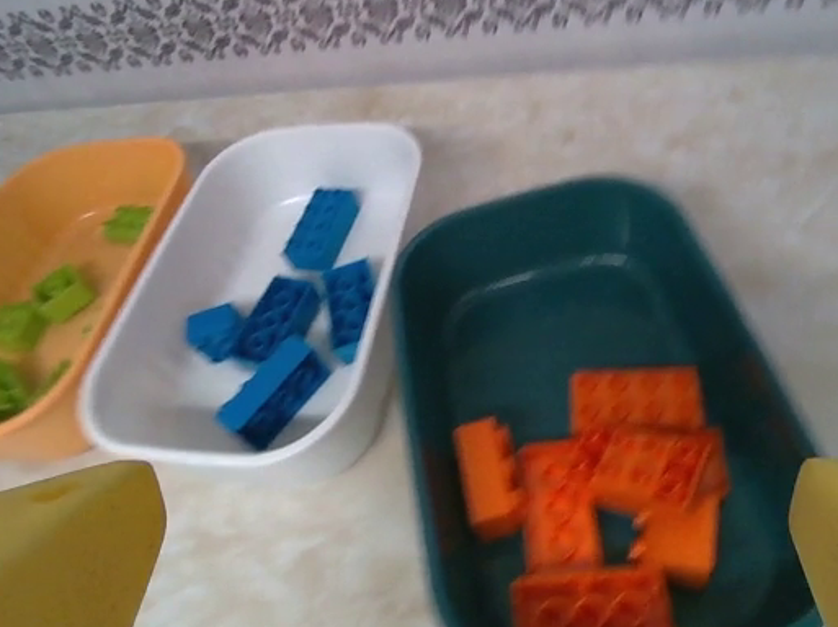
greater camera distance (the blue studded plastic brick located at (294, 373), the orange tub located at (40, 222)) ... orange tub
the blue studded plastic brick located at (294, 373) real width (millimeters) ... 33
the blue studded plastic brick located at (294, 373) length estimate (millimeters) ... 60
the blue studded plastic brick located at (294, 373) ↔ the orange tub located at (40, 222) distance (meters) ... 0.30
